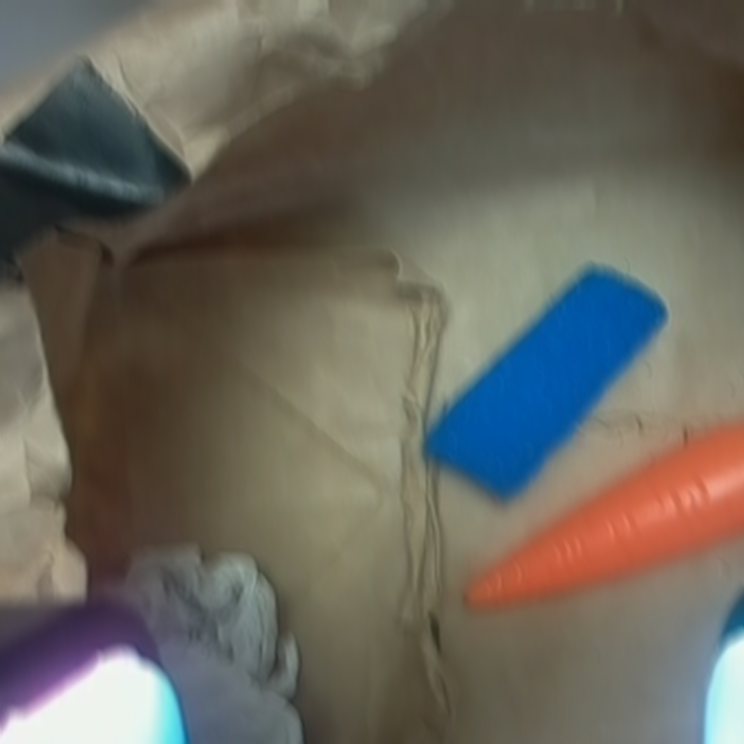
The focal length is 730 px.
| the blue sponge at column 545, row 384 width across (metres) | 0.03 |
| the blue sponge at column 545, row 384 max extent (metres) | 0.07 |
